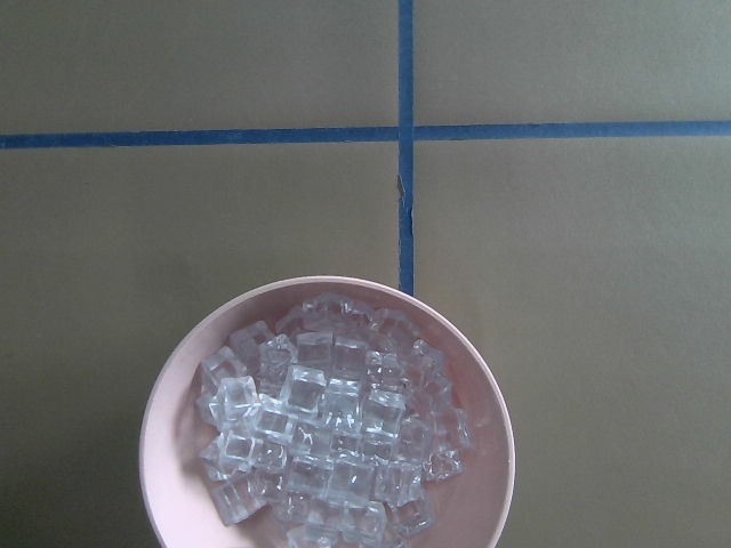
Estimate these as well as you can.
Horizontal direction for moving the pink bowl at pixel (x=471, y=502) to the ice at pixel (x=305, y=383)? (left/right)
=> Left
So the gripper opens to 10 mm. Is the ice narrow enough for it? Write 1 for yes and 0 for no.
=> 0
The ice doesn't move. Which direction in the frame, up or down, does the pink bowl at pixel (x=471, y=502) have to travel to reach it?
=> Up
